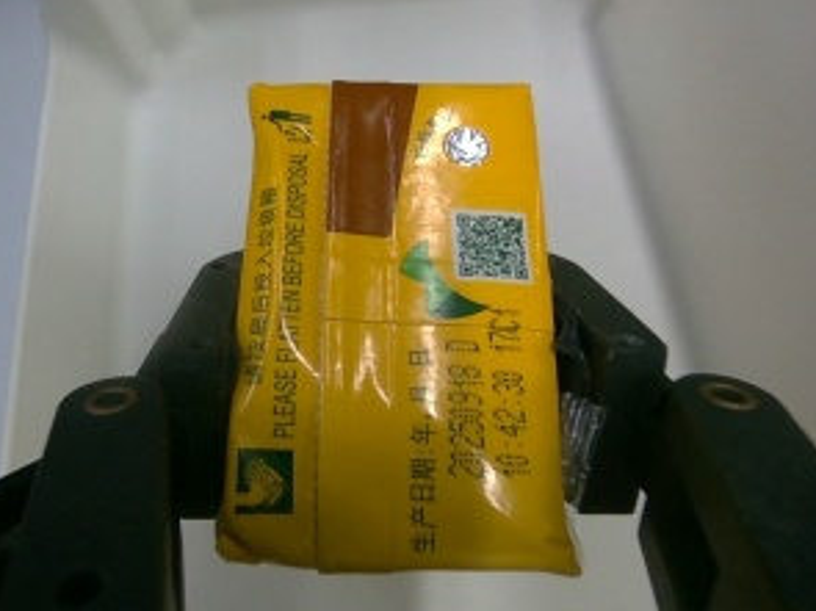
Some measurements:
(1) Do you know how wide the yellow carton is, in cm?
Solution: 4.2 cm
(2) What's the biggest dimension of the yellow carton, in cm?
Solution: 6.6 cm
